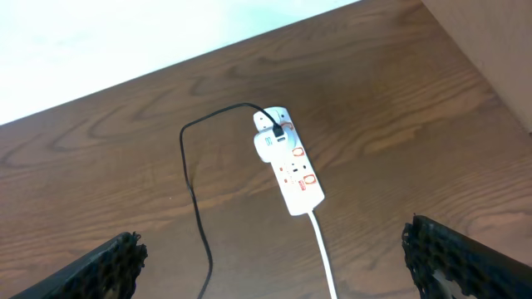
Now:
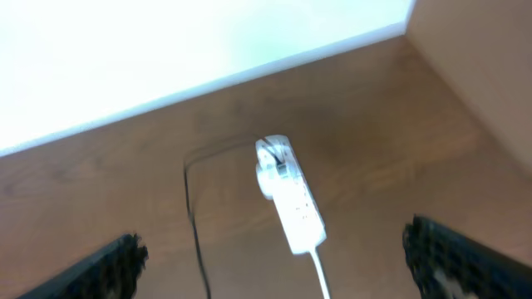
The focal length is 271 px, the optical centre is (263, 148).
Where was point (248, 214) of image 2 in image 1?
[246, 178]
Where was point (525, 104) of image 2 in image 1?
out of view
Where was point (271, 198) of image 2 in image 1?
[268, 162]
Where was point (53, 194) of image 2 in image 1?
[50, 165]
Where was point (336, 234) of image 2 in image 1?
[334, 195]
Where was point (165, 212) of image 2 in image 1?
[163, 178]
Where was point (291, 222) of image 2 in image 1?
[289, 184]
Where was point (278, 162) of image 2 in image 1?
[275, 125]
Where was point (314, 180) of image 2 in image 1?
[312, 143]
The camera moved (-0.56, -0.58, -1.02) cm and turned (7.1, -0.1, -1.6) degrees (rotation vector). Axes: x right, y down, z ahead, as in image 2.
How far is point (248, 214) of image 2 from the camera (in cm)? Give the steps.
Match in image 1: (246, 178)
Lens distortion: small
Without the rotation = (246, 178) rotated by (-7.1, 0.1, 1.6) degrees = (245, 212)
Parallax in x = 245 - 248 = -3 px, too small to triangulate
Depth by eye ~ 50.1 cm
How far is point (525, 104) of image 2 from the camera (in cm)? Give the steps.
Match in image 1: out of view, so can't triangulate
Depth by eye ~ 46.8 cm
